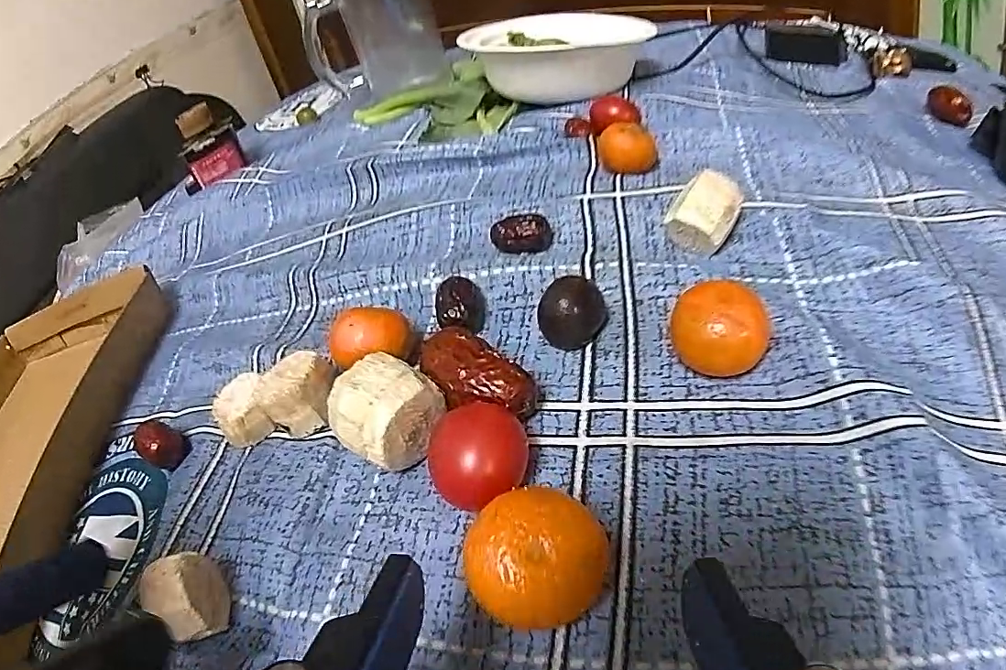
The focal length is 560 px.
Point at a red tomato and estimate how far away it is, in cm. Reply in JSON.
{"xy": [478, 443], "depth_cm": 15.9}
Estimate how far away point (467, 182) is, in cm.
31.3
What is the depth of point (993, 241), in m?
0.203
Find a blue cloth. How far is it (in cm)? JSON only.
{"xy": [998, 464], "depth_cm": 13.7}
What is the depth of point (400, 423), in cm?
17.1
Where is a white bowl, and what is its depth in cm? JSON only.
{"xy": [595, 63], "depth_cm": 33.5}
